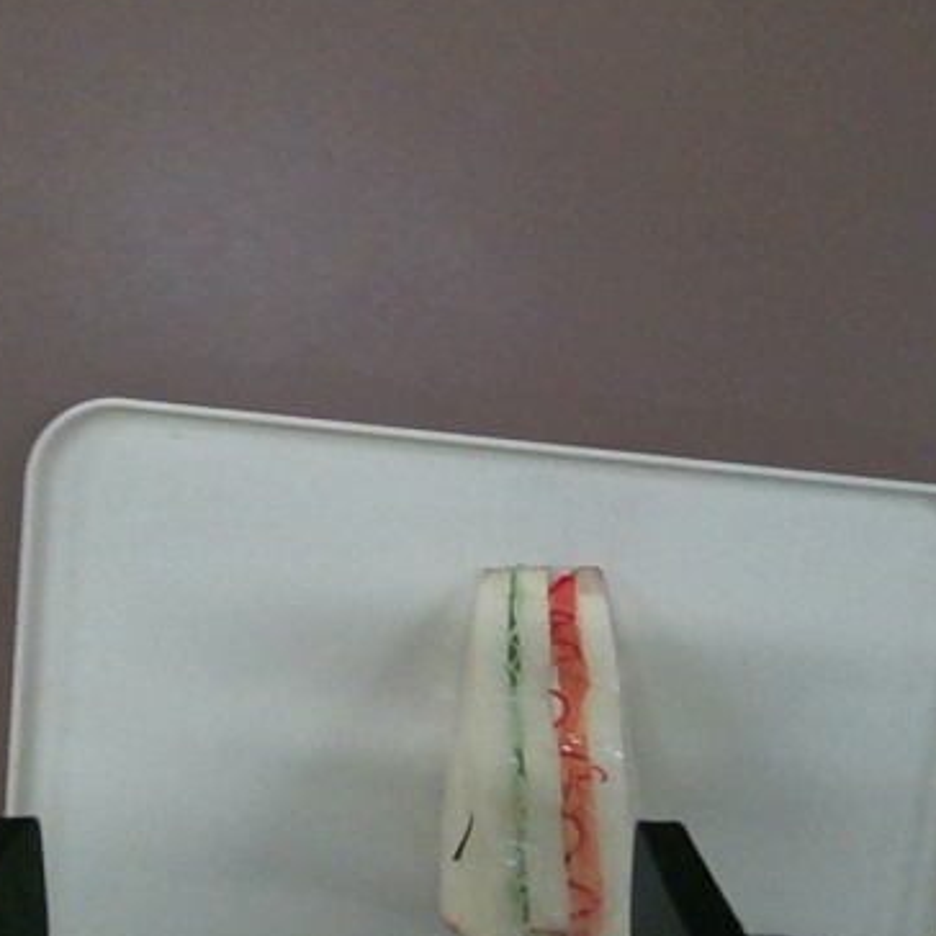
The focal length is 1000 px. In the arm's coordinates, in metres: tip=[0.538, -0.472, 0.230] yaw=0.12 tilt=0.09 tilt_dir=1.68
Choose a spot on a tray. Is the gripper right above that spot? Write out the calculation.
Tray: at (235, 659)
Going straight down, the gripper lands at: (386, 606)
Offset right in the image ~ -0.060 m
Offset up in the image ~ -0.021 m
Image right, in the arm's axes = (cos(yaw), sin(yaw)) = (cos(0.12), sin(0.12)) = (0.993, 0.120)
Image up, in the arm's axes = (-sin(yaw), cos(yaw)) = (-0.120, 0.993)
Move = offset right * image right + offset up * image up = -0.060 * (0.993, 0.120) + (-0.021) * (-0.120, 0.993) = (-0.057, -0.028) m
Goal = tip + move = (0.538, -0.472) + (-0.057, -0.028) = (0.481, -0.500) m
Distance to move = sqrt((-0.057)**2 + (-0.028)**2) = 0.064 m
Lined up (within 0.02 m)? 0.064 >= 0.02, so no
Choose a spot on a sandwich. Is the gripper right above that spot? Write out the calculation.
Sandwich: at (533, 759)
Going straight down, the gripper lands at: (386, 606)
Offset right in the image ~ 0.052 m
Offset up in the image ~ -0.049 m
Image right, in the arm's axes = (cos(yaw), sin(yaw)) = (cos(0.12), sin(0.12)) = (0.993, 0.120)
Image up, in the arm's axes = (-sin(yaw), cos(yaw)) = (-0.120, 0.993)
Move = offset right * image right + offset up * image up = 0.052 * (0.993, 0.120) + (-0.049) * (-0.120, 0.993) = (0.058, -0.042) m
Goal = tip + move = (0.538, -0.472) + (0.058, -0.042) = (0.596, -0.514) m
Distance to move = sqrt(0.058**2 + (-0.042)**2) = 0.072 m
Lined up (within 0.02 m)? 0.072 >= 0.02, so no
